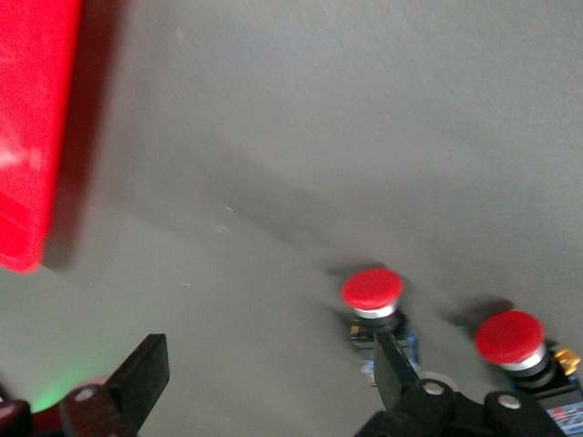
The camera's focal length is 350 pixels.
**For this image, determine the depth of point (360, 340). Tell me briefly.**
236 mm, roughly.

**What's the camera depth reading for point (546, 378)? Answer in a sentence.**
It's 206 mm away.

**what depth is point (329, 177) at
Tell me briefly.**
Maybe 231 mm.

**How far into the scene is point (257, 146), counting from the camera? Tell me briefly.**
About 237 mm from the camera.

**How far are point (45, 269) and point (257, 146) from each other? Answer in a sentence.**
The distance is about 268 mm.

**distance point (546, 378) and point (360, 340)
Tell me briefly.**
About 109 mm, straight-line.

